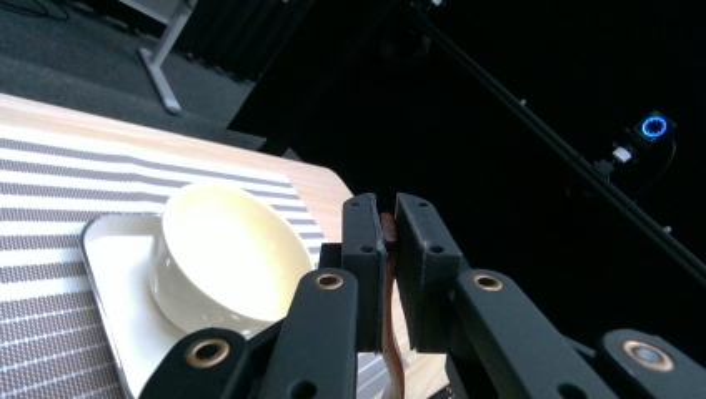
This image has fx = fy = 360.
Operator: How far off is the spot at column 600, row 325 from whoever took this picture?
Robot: ~44.7 inches
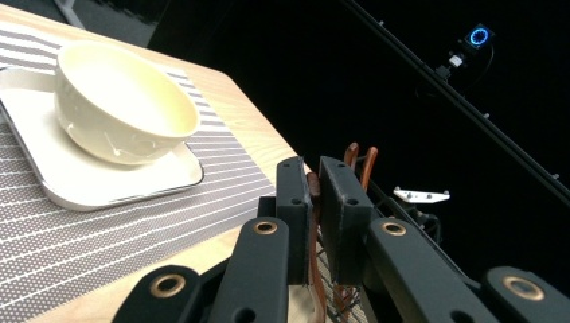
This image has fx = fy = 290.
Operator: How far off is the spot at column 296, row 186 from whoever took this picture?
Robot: ~3.6 inches
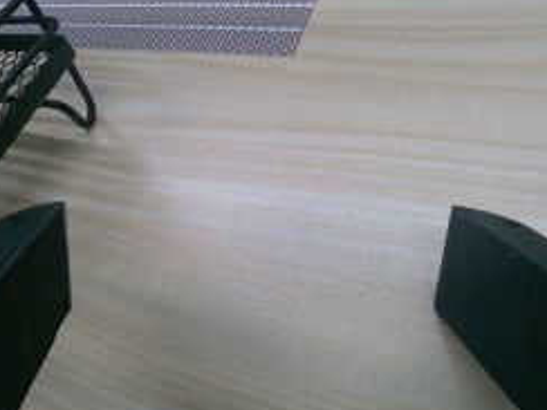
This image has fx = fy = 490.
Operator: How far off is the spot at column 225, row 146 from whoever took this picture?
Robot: ~5.6 inches
